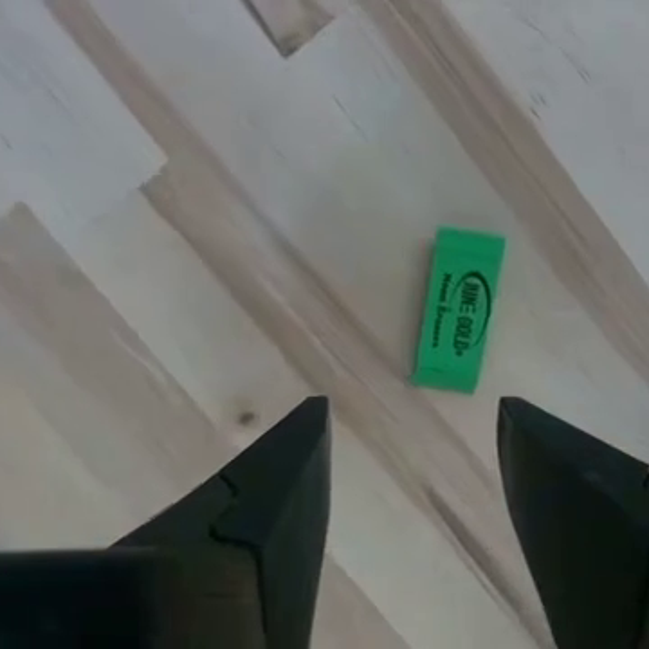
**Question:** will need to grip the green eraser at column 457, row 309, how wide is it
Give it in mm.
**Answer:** 19 millimetres.

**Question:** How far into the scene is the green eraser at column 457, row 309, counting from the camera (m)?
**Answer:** 0.170 metres.

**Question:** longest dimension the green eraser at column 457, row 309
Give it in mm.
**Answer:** 47 millimetres.

